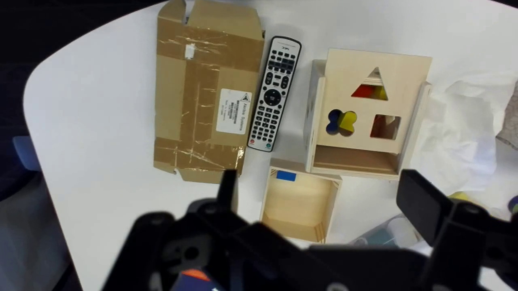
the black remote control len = 20.0 centimetres
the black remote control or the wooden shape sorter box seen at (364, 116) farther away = The black remote control
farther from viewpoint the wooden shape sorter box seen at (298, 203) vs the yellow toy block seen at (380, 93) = The wooden shape sorter box
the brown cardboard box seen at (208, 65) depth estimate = 45.8 centimetres
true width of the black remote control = 4.7 centimetres
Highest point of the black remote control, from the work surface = 2.7 centimetres
